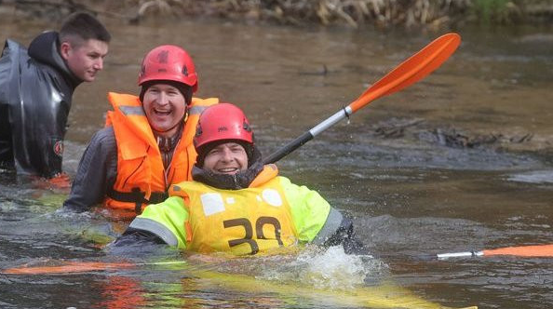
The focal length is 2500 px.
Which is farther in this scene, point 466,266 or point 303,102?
point 303,102

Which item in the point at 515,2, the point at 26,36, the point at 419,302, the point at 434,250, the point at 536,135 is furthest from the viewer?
the point at 515,2

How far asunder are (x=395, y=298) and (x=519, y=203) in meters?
4.76

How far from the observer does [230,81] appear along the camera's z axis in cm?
2508

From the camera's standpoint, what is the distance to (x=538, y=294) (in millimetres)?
11679

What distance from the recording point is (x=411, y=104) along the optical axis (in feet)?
77.3

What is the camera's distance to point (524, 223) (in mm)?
14783

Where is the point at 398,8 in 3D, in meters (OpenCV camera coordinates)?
(1.68, -1.99, 34.18)

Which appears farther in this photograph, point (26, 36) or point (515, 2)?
point (515, 2)

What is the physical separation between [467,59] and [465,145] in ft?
31.7

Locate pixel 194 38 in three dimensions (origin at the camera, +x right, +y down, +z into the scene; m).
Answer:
(-1.01, -1.42, 30.50)

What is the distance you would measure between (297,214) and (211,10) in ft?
73.3

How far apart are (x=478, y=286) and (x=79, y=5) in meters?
22.2

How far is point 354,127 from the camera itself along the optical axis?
21.2 meters

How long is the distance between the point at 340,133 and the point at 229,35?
1085 cm

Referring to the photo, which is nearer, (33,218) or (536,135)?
(33,218)

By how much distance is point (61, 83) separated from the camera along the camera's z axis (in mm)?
15508

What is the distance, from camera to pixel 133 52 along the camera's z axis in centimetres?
2782

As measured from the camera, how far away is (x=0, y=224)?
46.1ft

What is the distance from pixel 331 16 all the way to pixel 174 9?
2159mm

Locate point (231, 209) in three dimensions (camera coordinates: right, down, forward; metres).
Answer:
(-0.21, 0.26, 11.76)

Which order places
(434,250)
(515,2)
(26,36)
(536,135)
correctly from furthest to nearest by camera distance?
(515,2) → (26,36) → (536,135) → (434,250)

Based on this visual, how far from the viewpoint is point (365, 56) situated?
29.0 m
